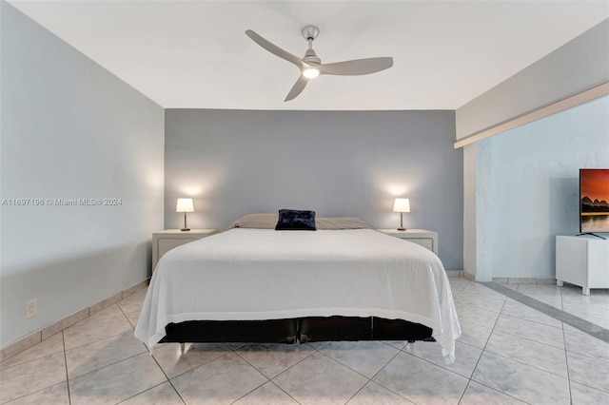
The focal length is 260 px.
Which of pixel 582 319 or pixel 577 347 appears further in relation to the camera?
pixel 582 319

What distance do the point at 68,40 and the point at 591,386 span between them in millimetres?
4312

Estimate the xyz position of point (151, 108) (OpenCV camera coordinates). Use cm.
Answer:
(-200, -122, 339)

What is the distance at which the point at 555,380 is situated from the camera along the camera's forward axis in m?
1.50

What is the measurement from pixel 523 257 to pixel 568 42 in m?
2.52

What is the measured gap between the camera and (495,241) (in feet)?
11.4

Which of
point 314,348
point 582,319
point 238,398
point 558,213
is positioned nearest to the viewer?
point 238,398

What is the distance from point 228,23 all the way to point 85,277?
2.49 metres

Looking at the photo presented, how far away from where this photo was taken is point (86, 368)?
5.31 ft

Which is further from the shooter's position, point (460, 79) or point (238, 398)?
point (460, 79)

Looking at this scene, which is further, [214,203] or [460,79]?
[214,203]

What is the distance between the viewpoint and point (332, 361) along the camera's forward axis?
1689mm

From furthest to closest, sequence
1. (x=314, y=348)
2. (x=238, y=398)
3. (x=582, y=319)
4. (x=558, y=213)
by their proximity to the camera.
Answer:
(x=558, y=213), (x=582, y=319), (x=314, y=348), (x=238, y=398)

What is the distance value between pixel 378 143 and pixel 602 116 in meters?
2.79

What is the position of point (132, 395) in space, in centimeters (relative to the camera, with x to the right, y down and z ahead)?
(-92, 103, 139)

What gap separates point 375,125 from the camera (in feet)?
12.4

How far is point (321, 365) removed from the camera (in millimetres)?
1645

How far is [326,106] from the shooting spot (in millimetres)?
3564

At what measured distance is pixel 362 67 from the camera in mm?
2006

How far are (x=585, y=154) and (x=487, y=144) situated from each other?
4.02ft

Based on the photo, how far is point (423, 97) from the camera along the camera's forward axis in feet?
10.8

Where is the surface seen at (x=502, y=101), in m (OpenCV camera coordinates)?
(2.16, -1.10, 2.83)

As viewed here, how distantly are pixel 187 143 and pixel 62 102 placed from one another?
1.61 metres
